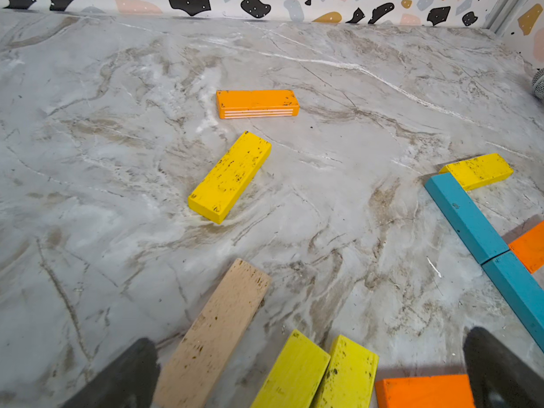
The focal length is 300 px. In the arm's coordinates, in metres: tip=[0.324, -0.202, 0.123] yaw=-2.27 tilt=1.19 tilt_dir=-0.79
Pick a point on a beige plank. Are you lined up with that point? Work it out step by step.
Beige plank: at (214, 343)
Where the gripper would land if lowered straight down: (261, 395)
Gap right in the picture ≈ -0.031 m
Gap up in the picture ≈ 0.024 m
Picture right, in the arm's axes = (cos(yaw), sin(yaw)) = (cos(-2.27), sin(-2.27)) = (-0.644, -0.765)
Picture up, in the arm's axes = (-sin(yaw), cos(yaw)) = (0.765, -0.644)
Move = gap right × picture right + gap up × picture up = -0.031 × (-0.644, -0.765) + 0.024 × (0.765, -0.644) = (0.038, 0.008) m
New position = tip + move = (0.324, -0.202) + (0.038, 0.008) = (0.362, -0.194) m
Length of the move = √(0.038² + 0.008²) = 0.039 m
Lined up (within 0.02 m)? 0.039 ≥ 0.02, so no
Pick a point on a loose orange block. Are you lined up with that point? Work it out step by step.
Loose orange block: at (426, 404)
Where the gripper would land if lowered straight down: (261, 395)
Gap right in the picture ≈ 0.104 m
Gap up in the picture ≈ -0.003 m
Picture right, in the arm's axes = (cos(yaw), sin(yaw)) = (cos(-2.27), sin(-2.27)) = (-0.644, -0.765)
Picture up, in the arm's axes = (-sin(yaw), cos(yaw)) = (0.765, -0.644)
Move = gap right × picture right + gap up × picture up = 0.104 × (-0.644, -0.765) + (-0.003) × (0.765, -0.644) = (-0.069, -0.078) m
New position = tip + move = (0.324, -0.202) + (-0.069, -0.078) = (0.255, -0.280) m
Length of the move = √((-0.069)² + (-0.078)²) = 0.104 m
Lined up (within 0.02 m)? 0.104 ≥ 0.02, so no
